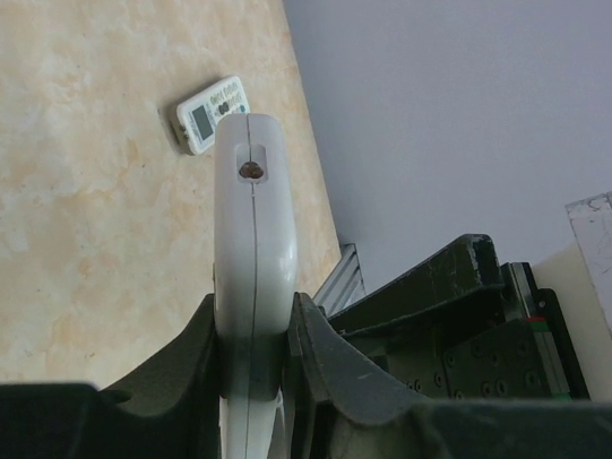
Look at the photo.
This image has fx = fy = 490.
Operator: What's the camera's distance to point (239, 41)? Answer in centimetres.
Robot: About 60.0 centimetres.
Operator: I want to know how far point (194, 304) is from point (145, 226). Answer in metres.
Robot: Estimated: 0.094 metres.
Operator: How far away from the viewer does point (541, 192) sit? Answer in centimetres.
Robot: It's 77.0 centimetres away.
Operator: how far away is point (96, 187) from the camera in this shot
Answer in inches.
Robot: Roughly 14.2 inches.
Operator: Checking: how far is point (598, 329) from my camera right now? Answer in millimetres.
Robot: Roughly 156 millimetres.
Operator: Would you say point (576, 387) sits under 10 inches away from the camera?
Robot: yes
